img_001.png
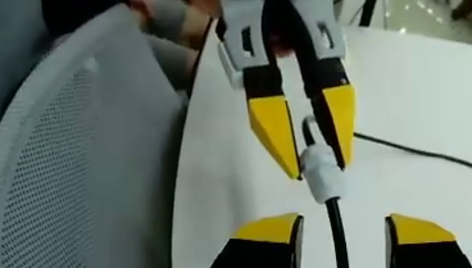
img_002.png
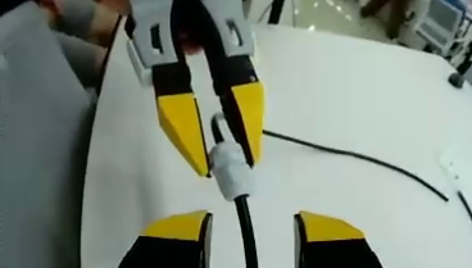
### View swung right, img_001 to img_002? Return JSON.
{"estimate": "yes"}

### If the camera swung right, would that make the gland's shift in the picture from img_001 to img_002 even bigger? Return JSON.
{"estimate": "yes"}

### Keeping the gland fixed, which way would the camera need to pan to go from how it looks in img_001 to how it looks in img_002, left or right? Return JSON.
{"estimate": "right"}

